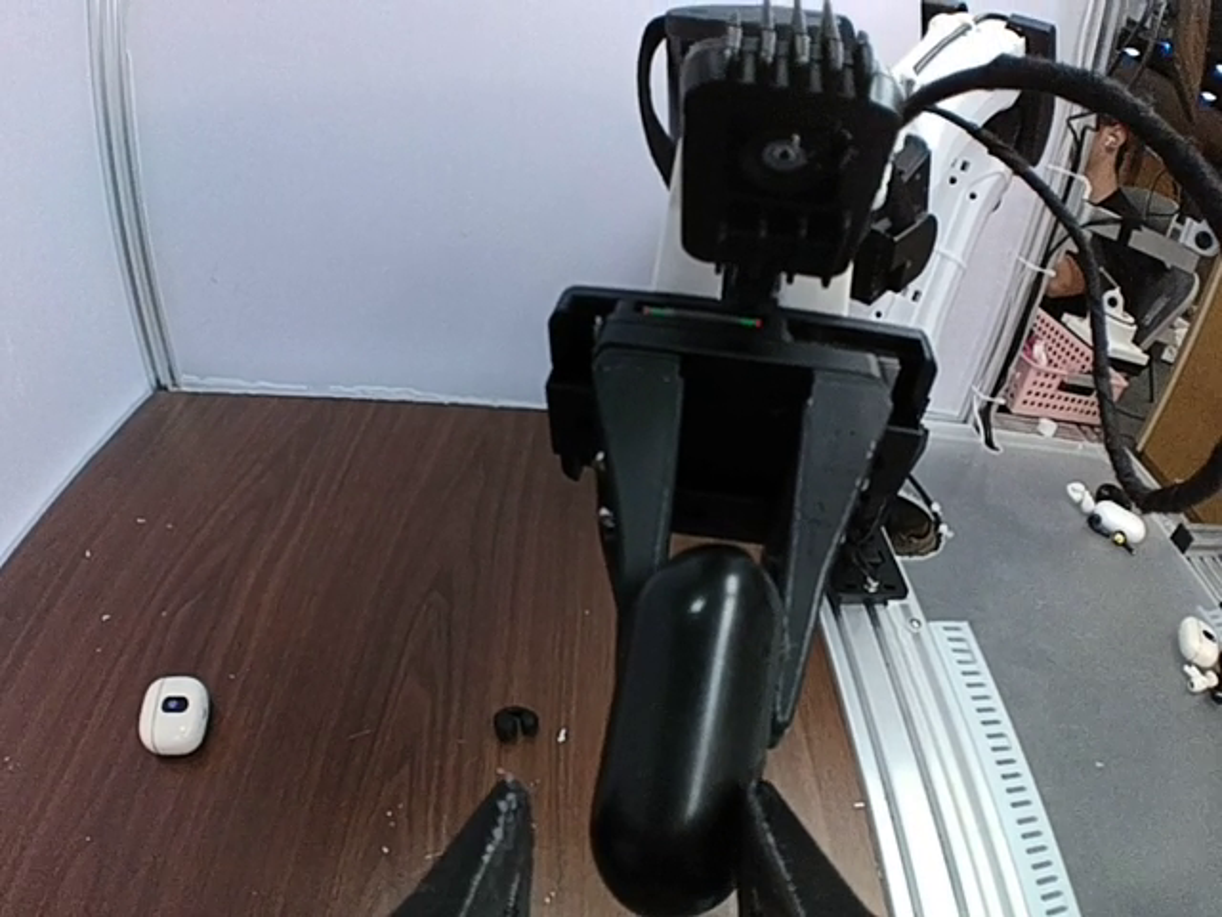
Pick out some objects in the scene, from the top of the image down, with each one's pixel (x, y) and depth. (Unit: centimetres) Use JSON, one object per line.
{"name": "pink plastic basket", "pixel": [1033, 390], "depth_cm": 74.1}
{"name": "black earbud", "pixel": [508, 723], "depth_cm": 35.4}

